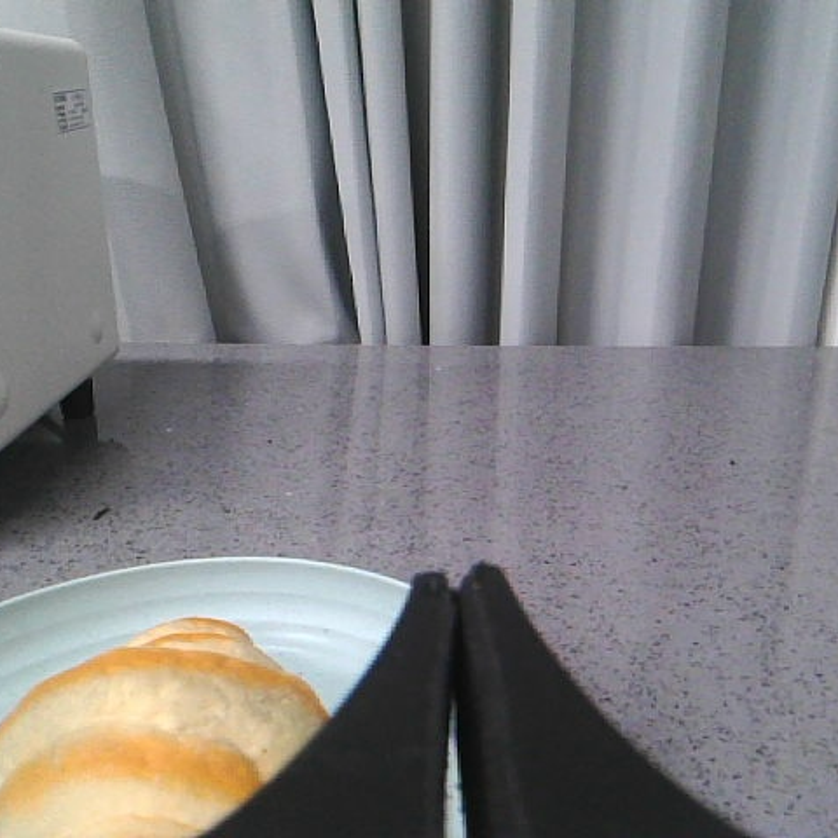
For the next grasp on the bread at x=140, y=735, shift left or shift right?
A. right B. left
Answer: B
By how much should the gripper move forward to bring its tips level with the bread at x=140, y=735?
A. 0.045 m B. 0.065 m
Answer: A
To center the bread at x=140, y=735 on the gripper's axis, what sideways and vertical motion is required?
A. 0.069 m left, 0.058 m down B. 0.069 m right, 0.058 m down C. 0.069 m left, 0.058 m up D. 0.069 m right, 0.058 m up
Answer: A
